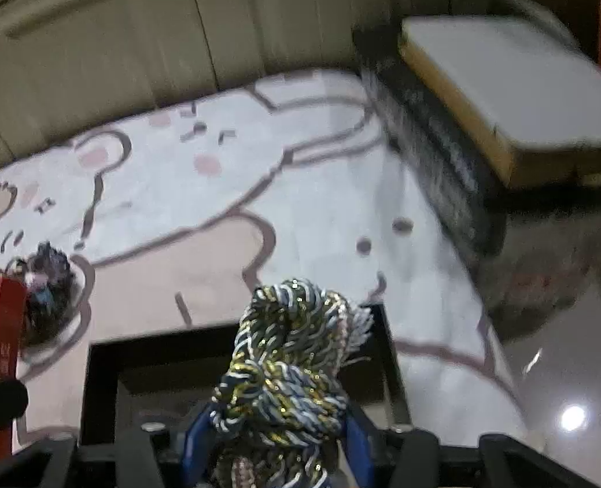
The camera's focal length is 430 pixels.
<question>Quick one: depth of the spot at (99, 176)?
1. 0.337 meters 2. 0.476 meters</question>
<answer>2</answer>
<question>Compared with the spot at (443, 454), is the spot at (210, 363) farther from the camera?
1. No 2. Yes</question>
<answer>2</answer>
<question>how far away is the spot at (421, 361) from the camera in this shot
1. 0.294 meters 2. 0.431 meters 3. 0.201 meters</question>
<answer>1</answer>
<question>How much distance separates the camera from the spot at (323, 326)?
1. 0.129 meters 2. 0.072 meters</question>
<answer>1</answer>
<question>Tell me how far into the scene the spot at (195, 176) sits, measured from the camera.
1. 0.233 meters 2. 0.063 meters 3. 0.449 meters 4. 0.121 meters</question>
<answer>3</answer>
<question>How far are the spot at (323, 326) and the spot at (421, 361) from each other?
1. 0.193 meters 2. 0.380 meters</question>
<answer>1</answer>
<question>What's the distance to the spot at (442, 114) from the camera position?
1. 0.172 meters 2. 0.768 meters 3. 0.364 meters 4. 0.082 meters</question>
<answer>3</answer>
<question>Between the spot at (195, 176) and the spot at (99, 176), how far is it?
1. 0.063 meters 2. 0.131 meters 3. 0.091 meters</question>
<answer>2</answer>
